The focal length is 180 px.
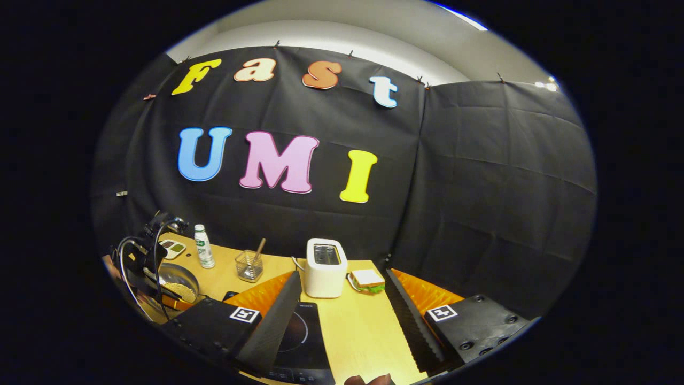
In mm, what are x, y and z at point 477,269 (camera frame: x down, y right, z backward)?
(409, 672, -584)

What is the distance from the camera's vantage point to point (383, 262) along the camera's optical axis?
1.075 metres

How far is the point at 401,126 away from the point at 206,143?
3.708 ft

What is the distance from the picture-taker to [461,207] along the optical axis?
2.429 ft

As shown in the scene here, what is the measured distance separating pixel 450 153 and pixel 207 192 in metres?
1.365

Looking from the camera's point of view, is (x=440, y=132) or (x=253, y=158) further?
(x=440, y=132)

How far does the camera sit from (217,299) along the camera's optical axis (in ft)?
1.103

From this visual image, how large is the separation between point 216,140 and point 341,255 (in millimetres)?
862

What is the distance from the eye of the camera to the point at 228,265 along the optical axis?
55.2 centimetres

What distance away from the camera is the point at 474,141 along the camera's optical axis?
27.59 inches

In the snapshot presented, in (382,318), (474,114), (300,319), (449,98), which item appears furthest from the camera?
(449,98)

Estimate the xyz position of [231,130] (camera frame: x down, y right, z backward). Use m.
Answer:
(-0.394, -0.581, -0.695)

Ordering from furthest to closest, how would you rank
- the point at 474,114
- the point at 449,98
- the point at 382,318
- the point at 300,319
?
1. the point at 449,98
2. the point at 474,114
3. the point at 382,318
4. the point at 300,319

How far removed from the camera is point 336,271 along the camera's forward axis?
46.2 cm

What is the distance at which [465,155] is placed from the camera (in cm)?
74.6

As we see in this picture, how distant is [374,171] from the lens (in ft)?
3.097

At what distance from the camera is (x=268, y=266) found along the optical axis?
633 millimetres

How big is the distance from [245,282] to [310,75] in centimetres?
120.7

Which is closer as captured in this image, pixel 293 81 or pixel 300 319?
pixel 300 319

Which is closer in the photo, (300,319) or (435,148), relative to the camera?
(300,319)

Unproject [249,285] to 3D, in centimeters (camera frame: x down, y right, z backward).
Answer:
(36.1, -33.6, -47.1)

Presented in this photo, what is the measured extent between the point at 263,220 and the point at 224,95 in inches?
33.11

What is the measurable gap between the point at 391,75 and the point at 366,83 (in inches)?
10.04
